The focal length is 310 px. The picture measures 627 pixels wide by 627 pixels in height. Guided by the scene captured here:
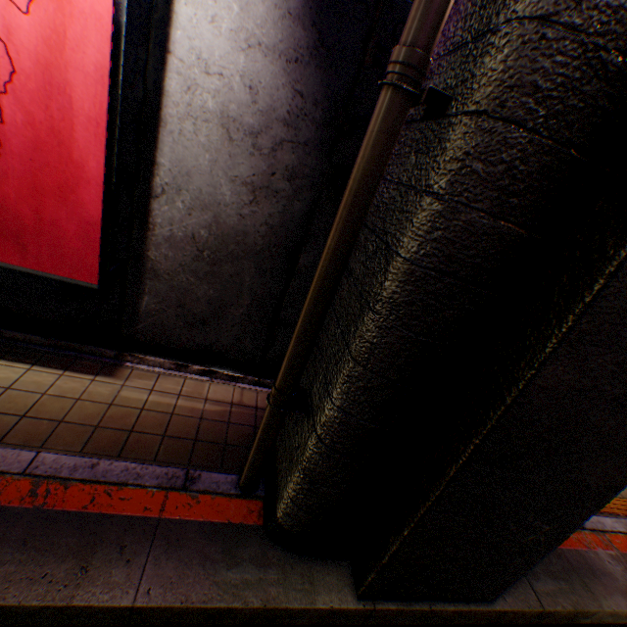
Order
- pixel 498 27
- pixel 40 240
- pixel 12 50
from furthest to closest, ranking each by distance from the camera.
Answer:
pixel 40 240 > pixel 12 50 > pixel 498 27

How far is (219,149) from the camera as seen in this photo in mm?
3436

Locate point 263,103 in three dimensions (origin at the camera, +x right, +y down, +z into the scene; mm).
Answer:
(-529, -2202, 3285)

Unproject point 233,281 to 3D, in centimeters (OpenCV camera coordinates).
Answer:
(-106, -42, 415)

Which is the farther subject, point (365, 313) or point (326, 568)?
point (326, 568)

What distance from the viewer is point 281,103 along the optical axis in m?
3.30

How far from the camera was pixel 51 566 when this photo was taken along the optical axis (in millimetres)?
2348

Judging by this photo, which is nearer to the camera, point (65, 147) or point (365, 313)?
point (365, 313)

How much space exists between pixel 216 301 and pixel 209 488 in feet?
7.32

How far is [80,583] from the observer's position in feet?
7.63

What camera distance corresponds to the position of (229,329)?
14.7 feet

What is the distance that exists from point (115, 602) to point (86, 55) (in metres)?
4.15

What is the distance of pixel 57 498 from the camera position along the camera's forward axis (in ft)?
8.96

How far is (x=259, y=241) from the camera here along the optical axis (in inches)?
155

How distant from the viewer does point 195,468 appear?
3.36 metres

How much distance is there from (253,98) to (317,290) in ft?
7.69

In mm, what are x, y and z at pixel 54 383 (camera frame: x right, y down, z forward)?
(-3051, 825, 3691)

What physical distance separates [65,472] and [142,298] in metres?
2.06

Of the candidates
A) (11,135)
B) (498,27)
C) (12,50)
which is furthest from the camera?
(11,135)

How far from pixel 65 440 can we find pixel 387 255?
360cm

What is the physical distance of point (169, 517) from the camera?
2.89 metres

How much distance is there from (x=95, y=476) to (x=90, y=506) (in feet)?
0.90
